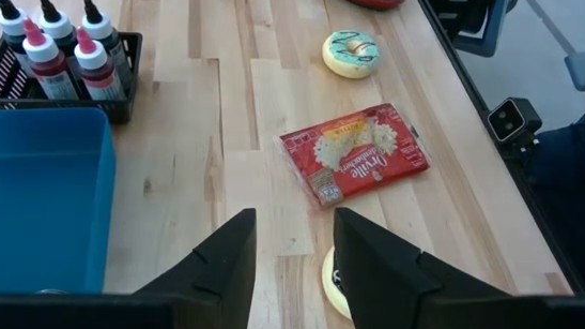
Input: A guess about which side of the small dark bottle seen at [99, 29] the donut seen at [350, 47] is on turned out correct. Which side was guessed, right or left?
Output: right
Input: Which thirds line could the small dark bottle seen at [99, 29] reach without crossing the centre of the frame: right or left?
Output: left
